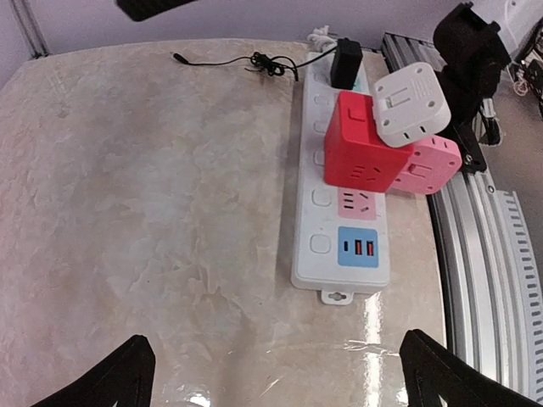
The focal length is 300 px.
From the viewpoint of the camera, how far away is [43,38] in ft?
1.507

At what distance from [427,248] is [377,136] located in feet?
0.427

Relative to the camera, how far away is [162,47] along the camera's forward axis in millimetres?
417

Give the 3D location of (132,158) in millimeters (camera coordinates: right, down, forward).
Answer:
(-153, -50, 302)

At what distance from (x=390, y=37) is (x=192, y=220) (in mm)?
476

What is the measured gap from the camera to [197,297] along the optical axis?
23.5 cm

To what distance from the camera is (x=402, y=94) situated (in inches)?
7.71

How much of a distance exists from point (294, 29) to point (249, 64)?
149 mm

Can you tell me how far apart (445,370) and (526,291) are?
29.2 centimetres

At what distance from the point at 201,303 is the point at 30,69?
56.5 cm

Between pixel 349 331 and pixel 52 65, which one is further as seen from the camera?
pixel 52 65

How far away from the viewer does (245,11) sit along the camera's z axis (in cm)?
43.8

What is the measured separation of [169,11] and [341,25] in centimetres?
30.9

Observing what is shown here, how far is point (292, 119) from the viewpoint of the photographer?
338 millimetres

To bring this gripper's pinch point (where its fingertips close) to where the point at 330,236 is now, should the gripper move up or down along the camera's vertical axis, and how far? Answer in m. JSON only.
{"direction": "up", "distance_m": 0.025}

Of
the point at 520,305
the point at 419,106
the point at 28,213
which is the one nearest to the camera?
the point at 419,106

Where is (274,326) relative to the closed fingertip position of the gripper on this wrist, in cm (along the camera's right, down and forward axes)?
(0.0, 4.6, 13.2)

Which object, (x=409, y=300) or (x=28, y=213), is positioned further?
(x=28, y=213)

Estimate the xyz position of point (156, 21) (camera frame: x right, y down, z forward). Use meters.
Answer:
(-0.214, -0.338, 0.456)

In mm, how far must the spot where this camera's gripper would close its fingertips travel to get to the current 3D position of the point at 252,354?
138

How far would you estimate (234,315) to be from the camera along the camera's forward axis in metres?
0.229

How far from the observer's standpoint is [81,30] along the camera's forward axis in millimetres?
461

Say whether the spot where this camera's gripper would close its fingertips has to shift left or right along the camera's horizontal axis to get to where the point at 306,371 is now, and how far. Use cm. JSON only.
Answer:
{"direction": "right", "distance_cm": 2.5}

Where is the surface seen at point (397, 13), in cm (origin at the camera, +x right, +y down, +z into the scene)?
(22.2, -33.8, 42.7)

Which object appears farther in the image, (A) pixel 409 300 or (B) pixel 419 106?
(A) pixel 409 300

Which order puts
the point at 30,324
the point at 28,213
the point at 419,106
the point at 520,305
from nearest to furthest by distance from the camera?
the point at 419,106 < the point at 30,324 < the point at 520,305 < the point at 28,213

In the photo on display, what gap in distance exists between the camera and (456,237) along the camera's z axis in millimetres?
268
